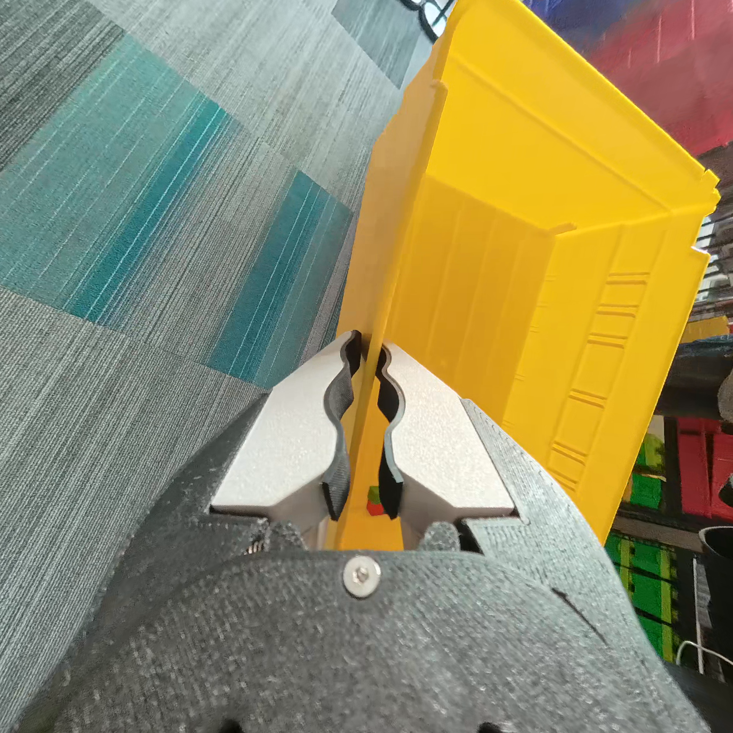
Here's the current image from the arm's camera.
is point <589, 678> further away than 0.7 inches from cam
(yes/no)
Answer:
Yes.
Camera distance of point <497, 146>?
Answer:
Approximately 7.5 inches.
Find the distance between point <31, 134> and the camera.
Answer:
Approximately 32.9 inches.
How much distance separates the camera from point <641, 70>?
Answer:
Approximately 48.3 inches.
If I'm looking through this camera, how far away is point <545, 496>?
Answer:
Approximately 2.6 inches.
